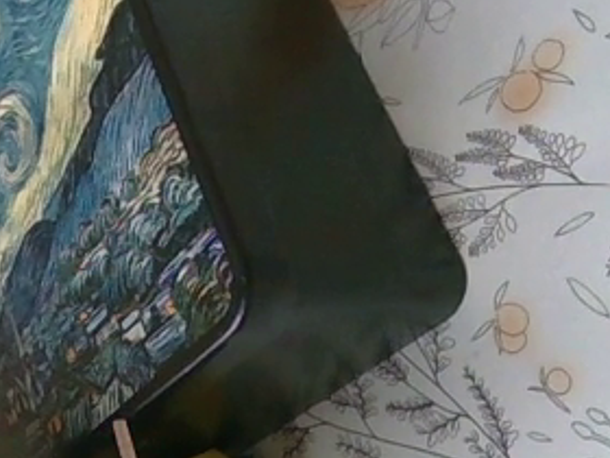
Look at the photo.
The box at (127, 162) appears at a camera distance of 8.5 inches.
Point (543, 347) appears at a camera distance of 9.1 inches.
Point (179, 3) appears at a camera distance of 8.9 inches.
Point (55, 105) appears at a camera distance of 9.6 inches.
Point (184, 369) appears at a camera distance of 7.7 inches.
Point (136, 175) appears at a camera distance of 8.4 inches.
